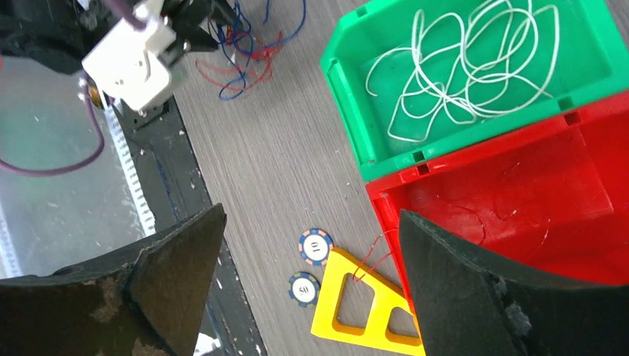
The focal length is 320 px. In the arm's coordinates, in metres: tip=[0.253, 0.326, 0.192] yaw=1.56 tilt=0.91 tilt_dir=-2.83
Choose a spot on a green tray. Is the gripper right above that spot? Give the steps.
Green tray: at (590, 77)
Where the gripper would land: (371, 193)
Offset right in the picture ≈ 0.142 m
Offset up in the picture ≈ 0.080 m
Picture right, in the arm's axes = (cos(yaw), sin(yaw)) = (cos(1.56), sin(1.56)) = (0.011, 1.000)
Picture up, in the arm's axes = (-sin(yaw), cos(yaw)) = (-1.000, 0.011)
Move = offset right · picture right + offset up · picture up = 0.142 · (0.011, 1.000) + 0.080 · (-1.000, 0.011) = (-0.078, 0.143) m
Goal = tip + move = (0.253, 0.326) + (-0.078, 0.143) = (0.175, 0.469) m
Length of the move = √((-0.078)² + 0.143²) = 0.163 m
Lined up (within 0.02 m)? 0.163 ≥ 0.02, so no
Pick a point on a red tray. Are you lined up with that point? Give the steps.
Red tray: at (527, 192)
Where the gripper would land: (371, 193)
Offset right in the picture ≈ 0.123 m
Offset up in the picture ≈ 0.002 m
Picture right, in the arm's axes = (cos(yaw), sin(yaw)) = (cos(1.56), sin(1.56)) = (0.011, 1.000)
Picture up, in the arm's axes = (-sin(yaw), cos(yaw)) = (-1.000, 0.011)
Move = offset right · picture right + offset up · picture up = 0.123 · (0.011, 1.000) + 0.002 · (-1.000, 0.011) = (-0.001, 0.123) m
Goal = tip + move = (0.253, 0.326) + (-0.001, 0.123) = (0.252, 0.449) m
Length of the move = √((-0.001)² + 0.123²) = 0.123 m
Lined up (within 0.02 m)? 0.123 ≥ 0.02, so no
